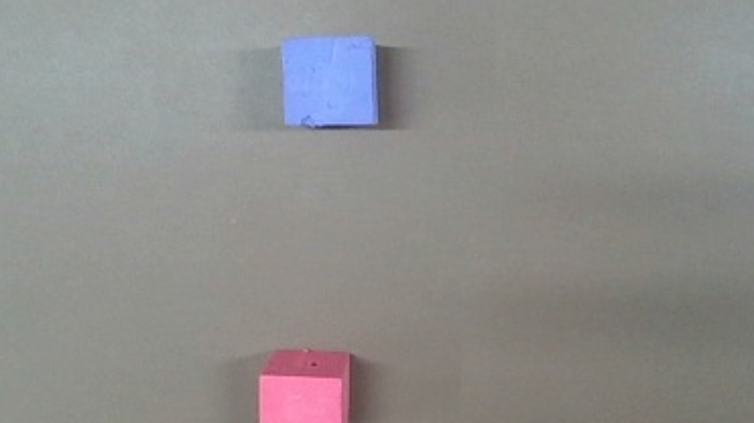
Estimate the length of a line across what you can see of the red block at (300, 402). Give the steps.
True span ≈ 6.6 cm
Opposite edges: (259, 402), (350, 402)
Span in the image = 350 − 259 = 91 px
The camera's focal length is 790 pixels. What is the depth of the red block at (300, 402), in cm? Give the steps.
Distance = focal length × true span / span in the image = 790 × 6.6 / 91 = 57.3 cm
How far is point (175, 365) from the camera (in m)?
0.63
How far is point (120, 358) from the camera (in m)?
0.63
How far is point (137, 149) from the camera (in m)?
0.60
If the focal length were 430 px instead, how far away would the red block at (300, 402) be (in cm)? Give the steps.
Distance = focal length × true span / span in the image = 430 × 6.6 / 91 = 31.2 cm
